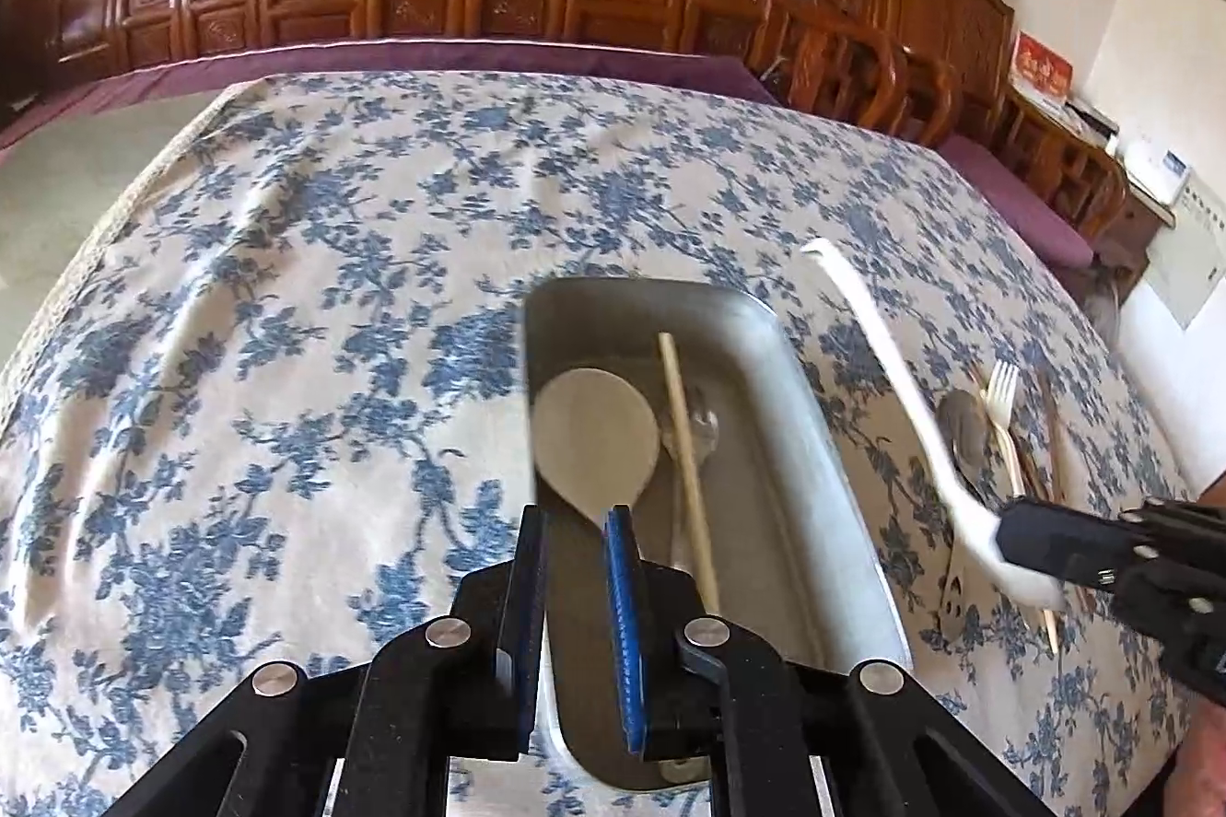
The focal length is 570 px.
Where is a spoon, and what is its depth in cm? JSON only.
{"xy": [596, 436], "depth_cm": 23.7}
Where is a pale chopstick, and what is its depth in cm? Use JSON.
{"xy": [698, 531], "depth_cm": 22.4}
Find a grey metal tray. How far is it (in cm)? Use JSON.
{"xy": [800, 577], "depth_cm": 22.3}
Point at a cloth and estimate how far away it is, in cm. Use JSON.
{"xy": [253, 439], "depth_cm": 23.5}
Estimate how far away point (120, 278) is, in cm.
29.1
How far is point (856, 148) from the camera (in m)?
0.602
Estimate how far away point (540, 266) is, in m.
0.343
